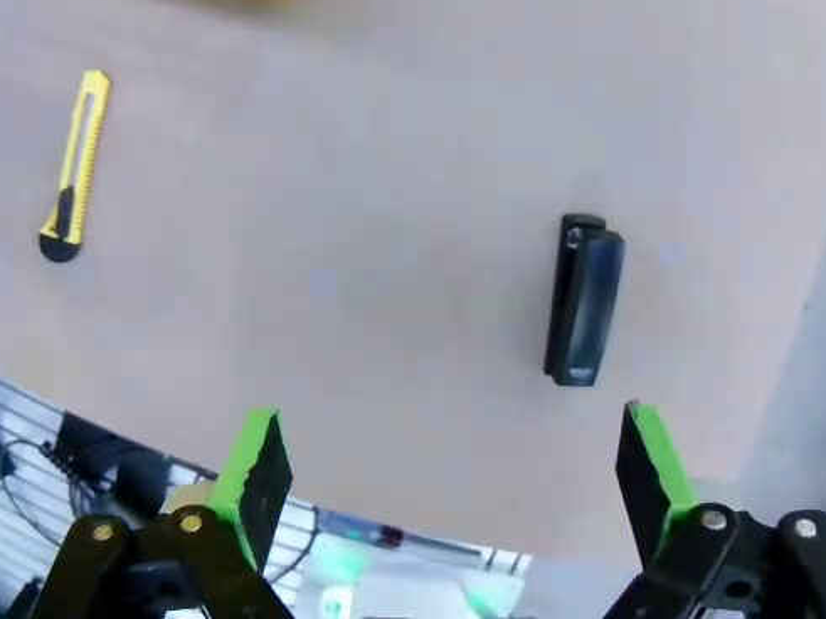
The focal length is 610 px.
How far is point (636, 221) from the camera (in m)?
0.434
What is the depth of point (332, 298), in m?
0.422
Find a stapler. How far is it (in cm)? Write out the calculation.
Pixel: (582, 300)
Endpoints: (574, 386), (595, 217)
Size in the image = sqrt((595 - 574)**2 + (386 - 217)**2) = 170 px
Actual size ~ 11.8 cm
Depth = focal length * actual size / size in the image = 610 * 11.8 / 170 = 42.3 cm
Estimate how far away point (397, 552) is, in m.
0.591
